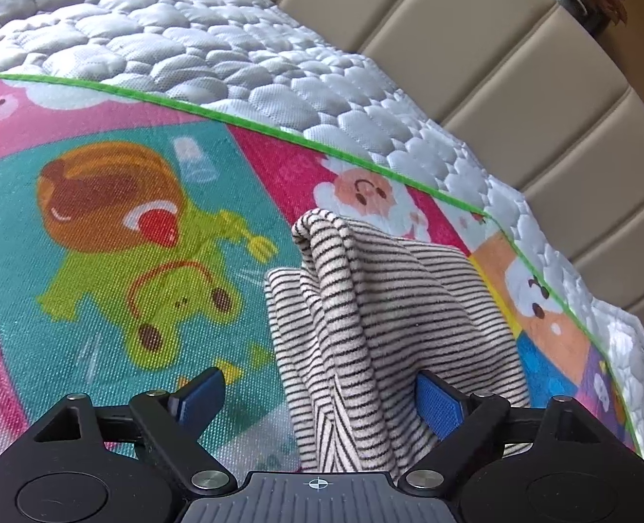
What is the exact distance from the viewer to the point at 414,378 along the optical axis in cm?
13.0

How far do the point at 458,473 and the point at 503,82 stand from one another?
2.047 feet

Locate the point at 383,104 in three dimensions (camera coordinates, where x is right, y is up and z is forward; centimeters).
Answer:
(8.9, 23.2, 49.6)

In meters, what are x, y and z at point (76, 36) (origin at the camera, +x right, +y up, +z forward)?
(-0.241, 0.230, 0.248)

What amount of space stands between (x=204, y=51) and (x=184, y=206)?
0.225 m

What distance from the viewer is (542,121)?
1.660 ft

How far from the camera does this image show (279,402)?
0.172 metres

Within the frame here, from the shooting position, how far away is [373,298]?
12.7 centimetres

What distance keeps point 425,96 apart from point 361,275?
55.7 centimetres

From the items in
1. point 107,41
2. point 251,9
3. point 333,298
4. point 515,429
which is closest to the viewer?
point 515,429

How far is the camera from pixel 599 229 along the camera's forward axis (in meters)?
0.547

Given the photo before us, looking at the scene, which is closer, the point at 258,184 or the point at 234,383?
the point at 234,383

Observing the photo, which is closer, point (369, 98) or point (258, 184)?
point (258, 184)

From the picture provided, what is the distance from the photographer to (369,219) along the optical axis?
0.300 metres

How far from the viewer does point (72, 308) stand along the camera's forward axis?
13.9 cm

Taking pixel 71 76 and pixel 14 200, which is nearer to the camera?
pixel 14 200

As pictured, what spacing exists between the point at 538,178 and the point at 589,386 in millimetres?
387

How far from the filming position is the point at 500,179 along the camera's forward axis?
0.592 m

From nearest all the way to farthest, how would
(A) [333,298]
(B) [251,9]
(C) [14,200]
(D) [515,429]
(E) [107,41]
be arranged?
1. (D) [515,429]
2. (A) [333,298]
3. (C) [14,200]
4. (E) [107,41]
5. (B) [251,9]

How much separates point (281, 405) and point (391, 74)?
582 millimetres

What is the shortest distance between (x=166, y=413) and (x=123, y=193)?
15.1 centimetres

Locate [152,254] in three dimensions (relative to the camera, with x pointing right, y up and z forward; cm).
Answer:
(-9.0, 0.5, 17.8)

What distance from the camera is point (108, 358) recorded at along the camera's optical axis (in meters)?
0.138
